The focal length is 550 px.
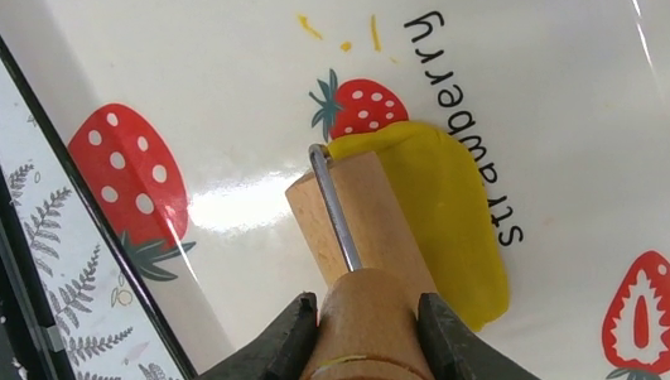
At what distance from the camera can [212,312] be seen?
10.28 inches

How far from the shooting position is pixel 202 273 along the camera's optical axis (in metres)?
0.26

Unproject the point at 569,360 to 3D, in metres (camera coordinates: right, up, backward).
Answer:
(0.112, -0.081, -0.247)

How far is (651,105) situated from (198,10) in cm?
19.9

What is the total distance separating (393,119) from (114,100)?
0.407 ft

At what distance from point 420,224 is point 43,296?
7.39 inches

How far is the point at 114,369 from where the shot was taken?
0.895 ft

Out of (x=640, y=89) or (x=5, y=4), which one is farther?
(x=5, y=4)

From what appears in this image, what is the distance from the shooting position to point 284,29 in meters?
0.24

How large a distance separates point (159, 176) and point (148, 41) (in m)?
0.06

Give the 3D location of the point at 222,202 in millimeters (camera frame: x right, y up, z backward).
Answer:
(-51, -6, -254)

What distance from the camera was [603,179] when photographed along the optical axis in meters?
0.23

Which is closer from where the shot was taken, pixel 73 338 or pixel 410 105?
pixel 410 105

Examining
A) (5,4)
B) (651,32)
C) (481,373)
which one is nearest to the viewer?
(481,373)

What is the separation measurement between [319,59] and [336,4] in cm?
2.4

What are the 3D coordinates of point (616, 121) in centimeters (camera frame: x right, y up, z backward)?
(12.2, 3.0, -23.2)

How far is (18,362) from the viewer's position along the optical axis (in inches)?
10.89

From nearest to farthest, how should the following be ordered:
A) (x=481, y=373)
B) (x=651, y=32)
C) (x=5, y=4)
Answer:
(x=481, y=373) < (x=651, y=32) < (x=5, y=4)

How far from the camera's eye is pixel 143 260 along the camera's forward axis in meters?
0.26

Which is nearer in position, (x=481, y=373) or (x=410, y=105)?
(x=481, y=373)

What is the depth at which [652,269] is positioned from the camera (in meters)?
0.24

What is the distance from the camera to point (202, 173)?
0.829 ft

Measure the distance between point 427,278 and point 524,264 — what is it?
0.06m
